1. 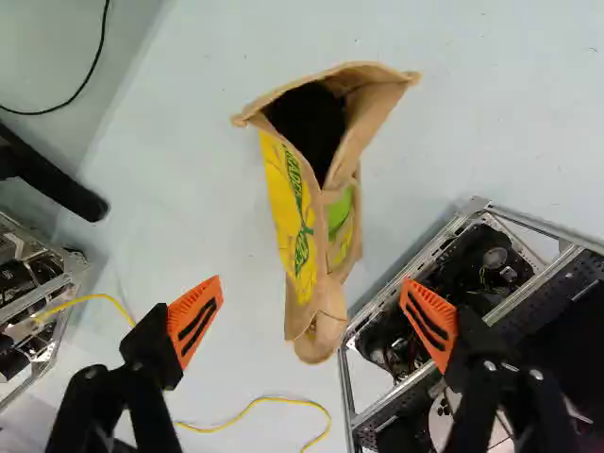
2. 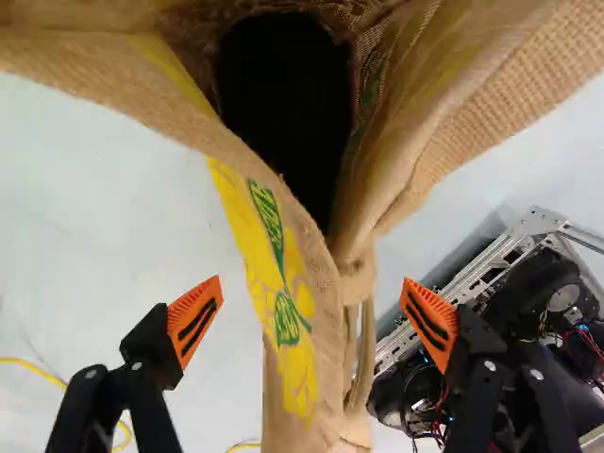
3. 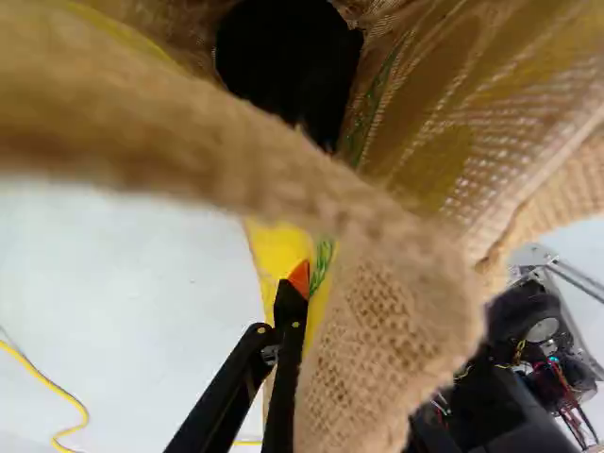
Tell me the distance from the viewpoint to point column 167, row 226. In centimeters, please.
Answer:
37.4 cm
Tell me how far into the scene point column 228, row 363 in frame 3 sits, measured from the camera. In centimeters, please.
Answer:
10.7 cm
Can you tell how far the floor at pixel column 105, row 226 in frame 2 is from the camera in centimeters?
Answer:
36.8 cm
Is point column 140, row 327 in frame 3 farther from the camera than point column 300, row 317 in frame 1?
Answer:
yes
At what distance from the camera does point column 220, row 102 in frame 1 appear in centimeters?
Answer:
51.6 cm
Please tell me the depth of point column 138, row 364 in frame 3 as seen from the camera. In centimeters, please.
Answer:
53.3 cm
